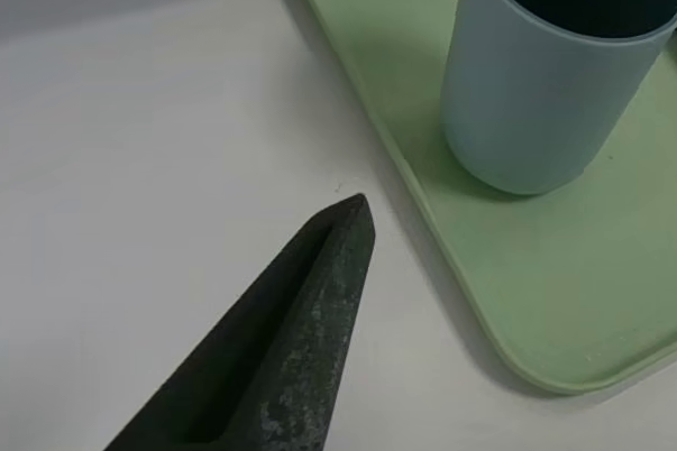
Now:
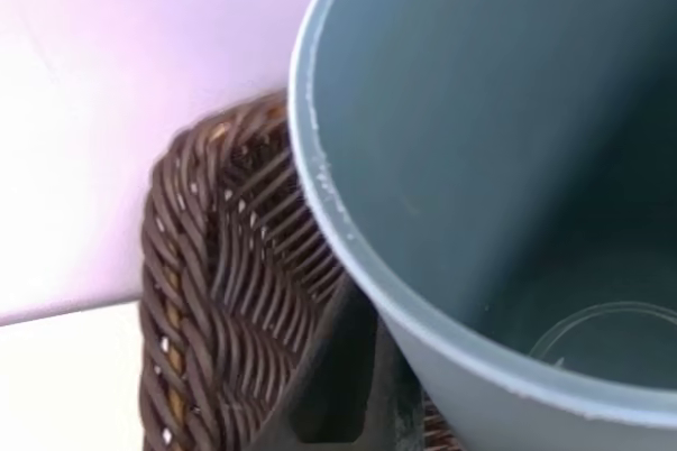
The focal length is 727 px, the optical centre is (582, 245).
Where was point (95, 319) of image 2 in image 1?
out of view
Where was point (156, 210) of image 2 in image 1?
out of view
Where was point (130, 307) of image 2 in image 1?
out of view
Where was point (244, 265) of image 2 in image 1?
out of view
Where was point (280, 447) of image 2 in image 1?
on the gripper
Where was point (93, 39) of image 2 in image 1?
out of view
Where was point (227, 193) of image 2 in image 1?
out of view
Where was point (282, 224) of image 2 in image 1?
out of view
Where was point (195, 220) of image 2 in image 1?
out of view
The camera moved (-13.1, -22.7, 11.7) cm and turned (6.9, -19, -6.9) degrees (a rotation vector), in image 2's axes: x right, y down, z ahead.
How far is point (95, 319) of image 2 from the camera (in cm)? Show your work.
Match in image 1: out of view, so can't triangulate
Depth: about 28.7 cm
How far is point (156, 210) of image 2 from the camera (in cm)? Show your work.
Match in image 1: out of view, so can't triangulate
Depth: about 18.4 cm
